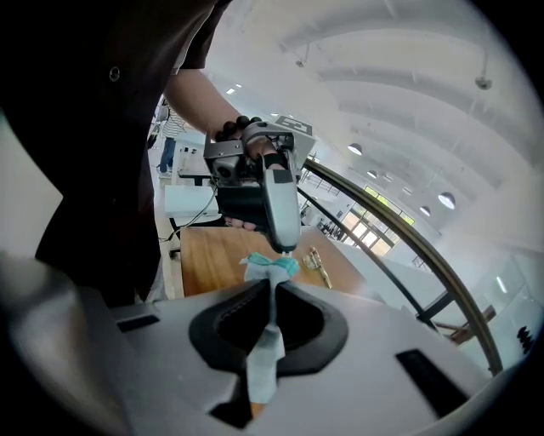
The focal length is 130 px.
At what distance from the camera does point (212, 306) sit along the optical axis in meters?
0.060

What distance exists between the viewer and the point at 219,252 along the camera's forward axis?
0.956 feet

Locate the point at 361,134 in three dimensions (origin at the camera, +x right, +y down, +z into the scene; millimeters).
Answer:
(3493, -3098, 3952)

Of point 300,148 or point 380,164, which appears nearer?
point 300,148

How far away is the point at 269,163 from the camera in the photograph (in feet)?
0.436

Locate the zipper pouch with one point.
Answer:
(265,362)

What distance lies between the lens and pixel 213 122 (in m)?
0.170

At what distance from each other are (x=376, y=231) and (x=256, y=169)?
6.881 meters

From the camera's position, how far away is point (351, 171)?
18.639 ft

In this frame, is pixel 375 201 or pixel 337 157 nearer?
pixel 375 201

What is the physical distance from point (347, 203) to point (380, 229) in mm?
2040

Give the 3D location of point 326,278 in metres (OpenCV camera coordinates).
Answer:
(0.169, 0.201, 0.357)

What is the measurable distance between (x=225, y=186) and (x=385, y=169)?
21.654 feet

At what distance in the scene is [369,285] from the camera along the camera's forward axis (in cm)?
41.7

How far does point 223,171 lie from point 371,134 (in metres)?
5.771

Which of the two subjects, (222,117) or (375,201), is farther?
(375,201)

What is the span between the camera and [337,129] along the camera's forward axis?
171.77 inches

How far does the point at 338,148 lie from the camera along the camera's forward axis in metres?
5.309
